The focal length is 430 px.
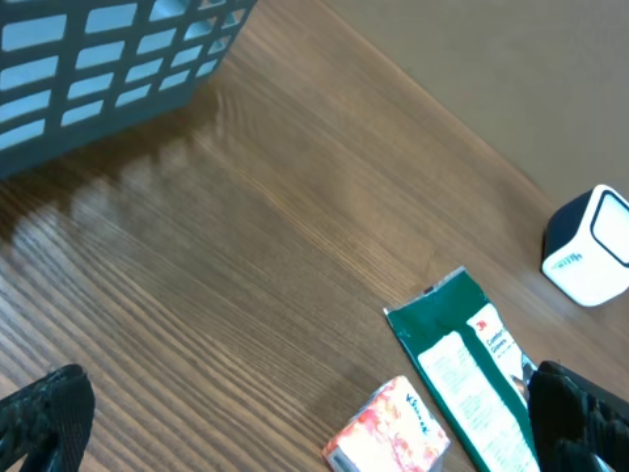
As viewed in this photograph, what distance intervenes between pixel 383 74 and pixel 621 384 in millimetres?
473

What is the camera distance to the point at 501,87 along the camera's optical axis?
57.7 cm

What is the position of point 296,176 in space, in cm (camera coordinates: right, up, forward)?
(-1.6, 5.4, 38.4)

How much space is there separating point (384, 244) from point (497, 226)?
0.201m

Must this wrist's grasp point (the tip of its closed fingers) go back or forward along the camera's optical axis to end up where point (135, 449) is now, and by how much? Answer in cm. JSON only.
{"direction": "forward", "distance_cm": 12.0}

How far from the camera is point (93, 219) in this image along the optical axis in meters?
0.268

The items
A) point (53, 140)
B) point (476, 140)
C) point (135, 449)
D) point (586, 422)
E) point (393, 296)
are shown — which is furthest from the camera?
point (476, 140)

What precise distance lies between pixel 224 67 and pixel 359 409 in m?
0.331

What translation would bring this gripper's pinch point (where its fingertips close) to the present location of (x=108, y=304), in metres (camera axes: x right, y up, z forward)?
(-0.119, -0.006, 0.150)

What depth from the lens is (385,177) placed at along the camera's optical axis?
45.2 cm

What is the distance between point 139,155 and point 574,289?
0.494 metres

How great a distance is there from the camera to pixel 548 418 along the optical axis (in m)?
0.085

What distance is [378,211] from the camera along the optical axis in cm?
41.5

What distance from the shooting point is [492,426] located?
12.85 inches

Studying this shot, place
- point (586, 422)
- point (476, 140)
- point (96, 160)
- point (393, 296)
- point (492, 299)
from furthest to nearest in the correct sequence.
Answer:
point (476, 140) > point (492, 299) > point (393, 296) > point (96, 160) > point (586, 422)

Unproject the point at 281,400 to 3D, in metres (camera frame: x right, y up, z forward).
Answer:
(-0.021, -0.104, 0.267)

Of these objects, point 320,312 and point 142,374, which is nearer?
point 142,374

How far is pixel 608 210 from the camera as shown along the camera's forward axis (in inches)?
19.93

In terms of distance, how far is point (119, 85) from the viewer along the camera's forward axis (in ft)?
0.877

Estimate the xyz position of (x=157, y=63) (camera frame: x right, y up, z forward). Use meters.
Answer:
(-0.103, 0.114, 0.280)

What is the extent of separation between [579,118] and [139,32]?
0.556 meters

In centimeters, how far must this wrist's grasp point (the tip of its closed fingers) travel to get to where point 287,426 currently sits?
18.5

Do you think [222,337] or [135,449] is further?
[222,337]

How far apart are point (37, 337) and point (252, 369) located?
0.120m

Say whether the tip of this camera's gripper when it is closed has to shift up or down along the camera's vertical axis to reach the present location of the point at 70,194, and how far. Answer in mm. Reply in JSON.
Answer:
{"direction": "up", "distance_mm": 60}

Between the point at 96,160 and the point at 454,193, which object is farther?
the point at 454,193

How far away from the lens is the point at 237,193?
338 mm
